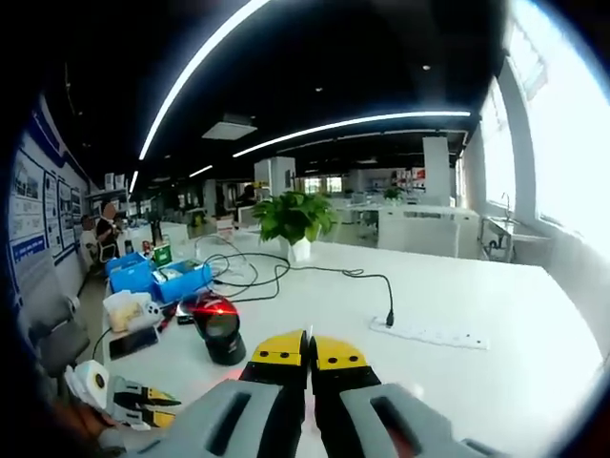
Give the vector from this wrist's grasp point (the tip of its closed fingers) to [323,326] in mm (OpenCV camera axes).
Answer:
(5, 160, 315)

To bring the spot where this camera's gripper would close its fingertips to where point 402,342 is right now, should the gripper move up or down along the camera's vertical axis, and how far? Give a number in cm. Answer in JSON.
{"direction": "down", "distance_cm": 17.0}

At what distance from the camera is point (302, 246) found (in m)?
0.880

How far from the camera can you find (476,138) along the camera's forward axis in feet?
9.931

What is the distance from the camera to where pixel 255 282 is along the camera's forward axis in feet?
2.259

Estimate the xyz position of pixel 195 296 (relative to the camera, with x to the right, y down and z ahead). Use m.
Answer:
(-0.394, 0.198, 0.552)

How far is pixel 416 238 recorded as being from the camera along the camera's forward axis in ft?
3.169

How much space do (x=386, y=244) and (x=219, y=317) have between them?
939 millimetres

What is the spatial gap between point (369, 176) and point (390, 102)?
219.5 centimetres

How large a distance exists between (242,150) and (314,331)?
201.77 inches

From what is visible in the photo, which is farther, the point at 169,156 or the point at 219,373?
the point at 169,156

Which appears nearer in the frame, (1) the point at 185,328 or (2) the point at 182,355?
(2) the point at 182,355

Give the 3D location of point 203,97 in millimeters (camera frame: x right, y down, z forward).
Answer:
(-1760, -2136, 2224)

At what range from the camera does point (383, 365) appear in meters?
0.303

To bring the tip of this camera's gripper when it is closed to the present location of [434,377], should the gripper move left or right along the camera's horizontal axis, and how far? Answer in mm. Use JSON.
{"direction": "right", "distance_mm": 196}

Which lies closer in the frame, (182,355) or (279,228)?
(182,355)

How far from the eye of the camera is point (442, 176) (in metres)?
4.136

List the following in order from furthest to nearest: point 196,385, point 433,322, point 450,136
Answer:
point 450,136
point 433,322
point 196,385

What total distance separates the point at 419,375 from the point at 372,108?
3.896 metres

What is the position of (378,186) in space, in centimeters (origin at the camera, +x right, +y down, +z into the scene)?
(156.5, -123.1, 483.8)

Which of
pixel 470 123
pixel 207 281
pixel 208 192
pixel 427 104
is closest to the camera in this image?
pixel 207 281

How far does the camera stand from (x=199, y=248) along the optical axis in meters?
1.177

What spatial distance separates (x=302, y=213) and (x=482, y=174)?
13.752 ft

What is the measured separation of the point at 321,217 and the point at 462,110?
12.156 feet

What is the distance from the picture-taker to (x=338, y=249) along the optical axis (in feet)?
3.388

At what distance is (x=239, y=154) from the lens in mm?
4659

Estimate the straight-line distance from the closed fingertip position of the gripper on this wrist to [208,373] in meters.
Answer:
0.340
